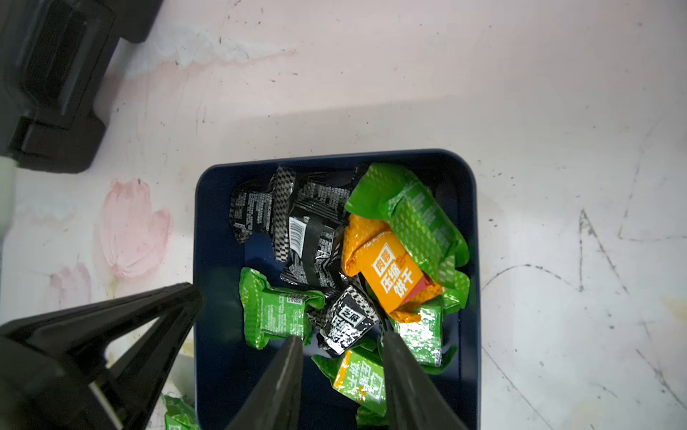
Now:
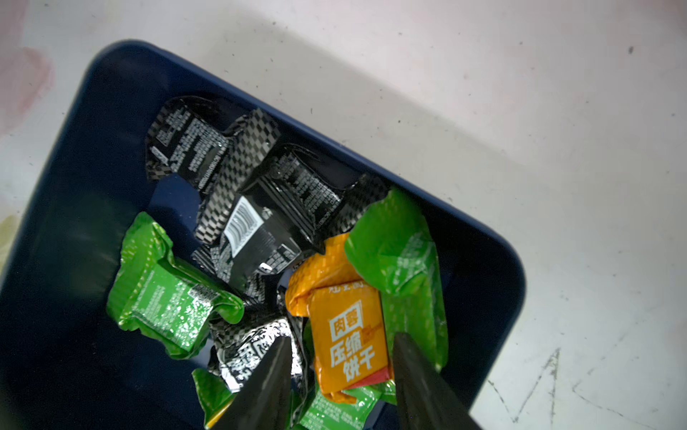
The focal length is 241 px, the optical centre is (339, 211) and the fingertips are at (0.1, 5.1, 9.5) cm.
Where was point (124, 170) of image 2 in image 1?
[225, 244]
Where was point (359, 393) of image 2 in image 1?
[421, 311]
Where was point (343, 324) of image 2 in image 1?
[382, 263]
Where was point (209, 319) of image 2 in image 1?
[306, 311]
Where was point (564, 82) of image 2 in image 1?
[464, 27]
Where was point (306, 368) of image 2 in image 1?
[375, 308]
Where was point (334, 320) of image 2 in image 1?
[375, 263]
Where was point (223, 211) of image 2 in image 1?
[284, 235]
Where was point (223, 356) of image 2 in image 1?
[324, 333]
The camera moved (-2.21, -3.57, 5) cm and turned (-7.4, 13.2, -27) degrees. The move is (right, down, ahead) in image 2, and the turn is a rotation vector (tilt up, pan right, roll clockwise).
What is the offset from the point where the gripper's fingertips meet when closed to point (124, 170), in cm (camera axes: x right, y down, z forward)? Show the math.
Match in image 1: (225, 244)
Lens distortion: small, but non-square pixels can throw off triangulation
Estimated depth ≈ 12.6 cm
Right of the camera ≈ -11.3 cm
Down from the camera ≈ -2.0 cm
Offset = (right, down, depth) - fingertips = (-11.3, -2.0, 12.6) - (0.1, 5.1, 9.5) = (-11.4, -7.1, 3.1) cm
Would the fingertips close on that exact spot? no
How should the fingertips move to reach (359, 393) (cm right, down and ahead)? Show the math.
Match in image 1: (421, 311)
Lens distortion: small
With the camera's turn undone = (421, 311) rotated by (7.4, -13.2, 27) degrees = (320, 287)
Disparity in y = 287 - 393 = -106 px
Pixels from centre = 287 - 211 = 76 px
Depth = (focal length * move down - pixels from centre * move ahead) / disparity = (241 * (-3.57) - 76 * 5) / (-106) = (-860.37 - 380) / (-106) = -1240.37 / (-106) = 11.7 cm
Right of the camera ≈ 0.9 cm
Down from the camera ≈ 8.3 cm
Offset = (right, down, depth) - fingertips = (0.9, 8.3, 11.7) - (0.1, 5.1, 9.5) = (0.8, 3.2, 2.2) cm
Would the fingertips close on that exact spot? no
